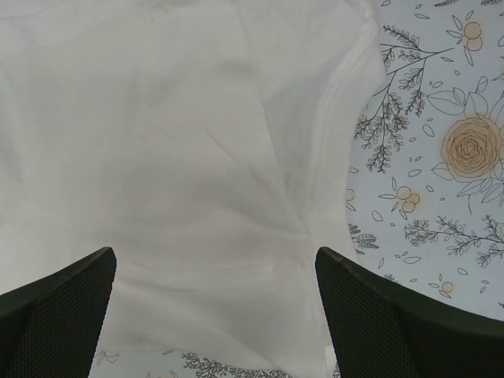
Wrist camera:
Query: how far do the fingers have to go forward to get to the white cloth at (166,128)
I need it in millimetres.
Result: 97 mm
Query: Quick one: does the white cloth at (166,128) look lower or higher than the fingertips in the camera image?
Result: higher
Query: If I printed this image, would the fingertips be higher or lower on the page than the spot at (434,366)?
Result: higher
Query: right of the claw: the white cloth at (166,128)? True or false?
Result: false
